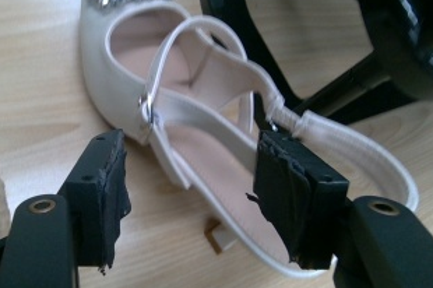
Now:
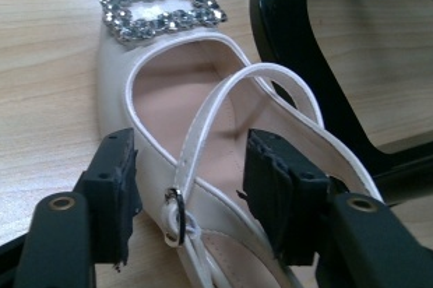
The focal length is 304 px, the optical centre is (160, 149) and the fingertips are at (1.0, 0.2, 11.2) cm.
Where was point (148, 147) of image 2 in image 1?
[124, 79]
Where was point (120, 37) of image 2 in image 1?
[98, 4]
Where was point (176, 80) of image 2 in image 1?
[142, 43]
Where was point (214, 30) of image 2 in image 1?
[168, 0]
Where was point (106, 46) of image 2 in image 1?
[87, 14]
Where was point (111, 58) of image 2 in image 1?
[91, 22]
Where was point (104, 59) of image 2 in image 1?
[85, 24]
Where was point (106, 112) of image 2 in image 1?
[90, 64]
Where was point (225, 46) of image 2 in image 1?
[177, 15]
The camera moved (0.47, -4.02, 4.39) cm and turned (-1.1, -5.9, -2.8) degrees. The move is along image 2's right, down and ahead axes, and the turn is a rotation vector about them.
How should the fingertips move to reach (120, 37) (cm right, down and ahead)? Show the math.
Same point in image 1: (98, 4)
Lens distortion: small
Without the rotation = (98, 4) rotated by (1.1, 5.9, 2.8) degrees = (137, -3)
Parallax in y = -3 - 37 = -40 px
Pixels from centre = -3 - 149 = -152 px
Depth = (focal length * move down - pixels from centre * move ahead) / parallax = (304 * (-4.02) - (-152) * 4.39) / (-40) = (-1222.08 - (-667.28)) / (-40) = -554.8 / (-40) = 13.9 cm
Right of the camera = (x - centre x) * depth / focal length = (120 - 160) * 13.9 / 304 = -1.8 cm
Down from the camera = (y - centre y) * depth / focal length = (37 - 149) * 13.9 / 304 = -5.1 cm
Offset = (right, down, depth) - fingertips = (-1.8, -5.1, 13.9) - (1.0, 0.2, 11.2) = (-2.8, -5.3, 2.7) cm
Between the fingers? no
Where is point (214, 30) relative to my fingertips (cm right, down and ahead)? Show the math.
Same point in image 1: (168, 0)
Lens distortion: small
Without the rotation = (168, 0) rotated by (1.1, 5.9, 2.8) degrees = (207, -7)
Parallax in y = -7 - 30 = -37 px
Pixels from centre = -7 - 149 = -156 px
Depth = (focal length * move down - pixels from centre * move ahead) / parallax = (304 * (-4.02) - (-156) * 4.39) / (-37) = (-1222.08 - (-684.84)) / (-37) = -537.24 / (-37) = 14.5 cm
Right of the camera = (x - centre x) * depth / focal length = (214 - 160) * 14.5 / 304 = 2.6 cm
Down from the camera = (y - centre y) * depth / focal length = (30 - 149) * 14.5 / 304 = -5.7 cm
Offset = (right, down, depth) - fingertips = (2.6, -5.7, 14.5) - (1.0, 0.2, 11.2) = (1.6, -5.9, 3.3) cm
Between the fingers? no
